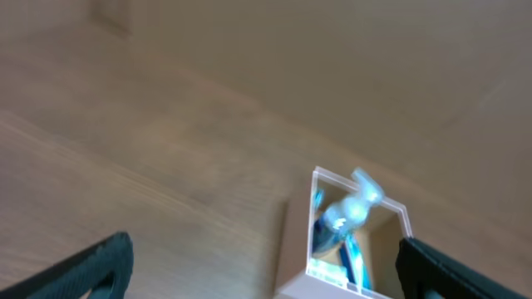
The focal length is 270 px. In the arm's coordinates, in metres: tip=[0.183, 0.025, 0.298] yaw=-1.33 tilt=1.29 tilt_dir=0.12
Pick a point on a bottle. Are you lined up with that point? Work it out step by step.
Bottle: at (344, 217)
Where the gripper would land, going straight down: below the image
Error right in the image ≈ 0.208 m
Error up in the image ≈ 0.176 m
Image right, in the arm's axes = (cos(yaw), sin(yaw)) = (cos(-1.33), sin(-1.33)) = (0.238, -0.971)
Image up, in the arm's axes = (-sin(yaw), cos(yaw)) = (0.971, 0.238)
Move = error right × image right + error up × image up = 0.208 × (0.238, -0.971) + 0.176 × (0.971, 0.238) = (0.220, -0.160) m
Goal = tip + move = (0.183, 0.025) + (0.220, -0.160) = (0.403, -0.135) m
Length of the move = √(0.220² + (-0.160)²) = 0.272 m
Lined up (within 0.02 m)? 0.272 ≥ 0.02, so no
